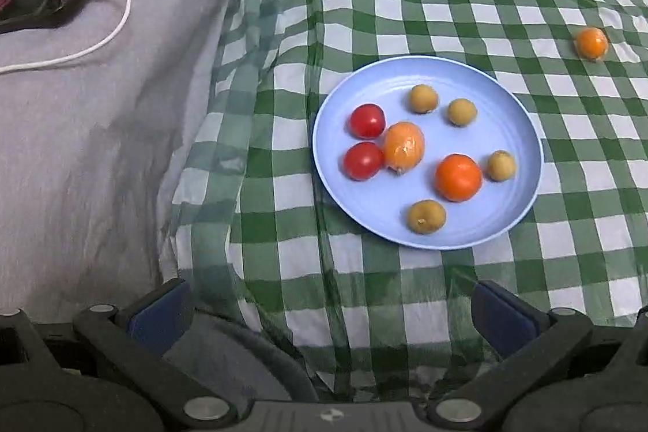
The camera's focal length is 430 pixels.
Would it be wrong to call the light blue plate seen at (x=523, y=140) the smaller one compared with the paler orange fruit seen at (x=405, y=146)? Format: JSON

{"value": "yes"}

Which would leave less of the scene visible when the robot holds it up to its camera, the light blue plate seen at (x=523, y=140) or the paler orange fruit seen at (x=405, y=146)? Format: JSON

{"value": "the light blue plate"}

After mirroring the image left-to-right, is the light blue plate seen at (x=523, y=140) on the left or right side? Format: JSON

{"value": "left"}

